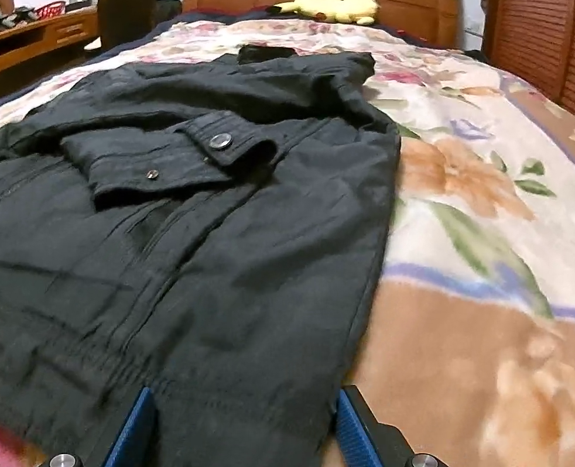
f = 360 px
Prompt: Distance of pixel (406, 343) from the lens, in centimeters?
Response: about 13.1cm

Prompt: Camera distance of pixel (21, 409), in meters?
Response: about 0.092m

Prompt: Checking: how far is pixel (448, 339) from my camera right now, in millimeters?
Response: about 134mm

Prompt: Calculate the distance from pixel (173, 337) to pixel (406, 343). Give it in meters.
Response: about 0.087m

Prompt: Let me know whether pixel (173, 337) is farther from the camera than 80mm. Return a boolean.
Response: true

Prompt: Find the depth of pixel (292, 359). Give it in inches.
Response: about 4.5in

